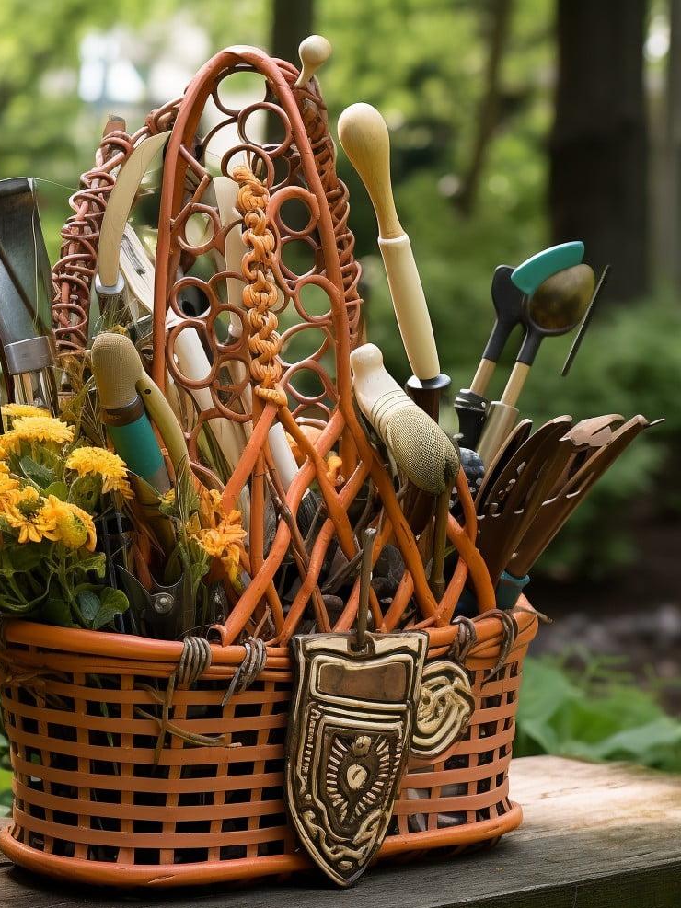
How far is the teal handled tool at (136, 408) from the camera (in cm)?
206.0
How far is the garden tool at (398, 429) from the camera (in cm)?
206.7
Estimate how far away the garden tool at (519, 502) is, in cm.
216.7
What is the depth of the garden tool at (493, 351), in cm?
224.7
